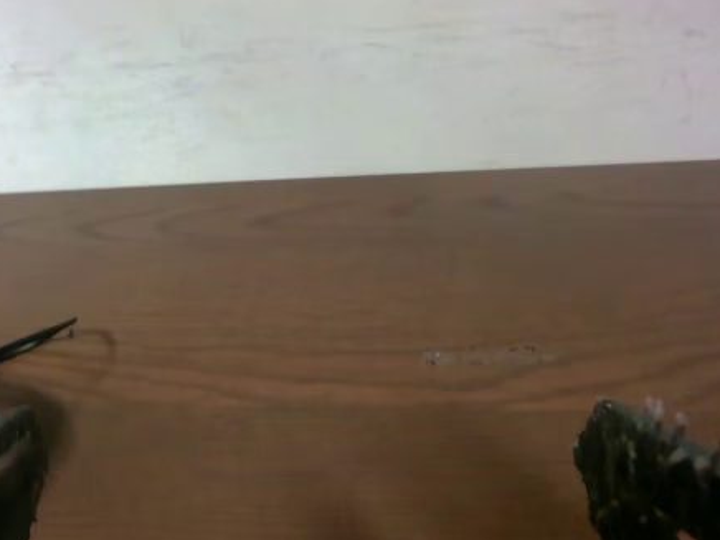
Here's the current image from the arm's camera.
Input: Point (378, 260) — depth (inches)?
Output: That's 18.1in.
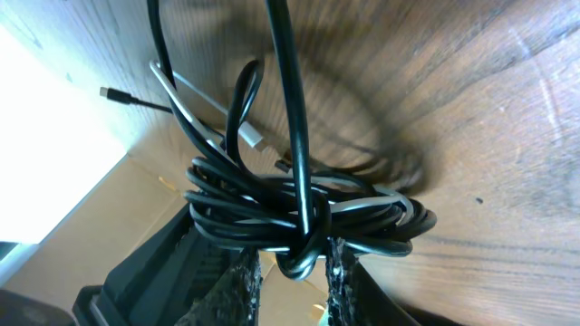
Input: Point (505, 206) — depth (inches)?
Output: That's 4.8in.
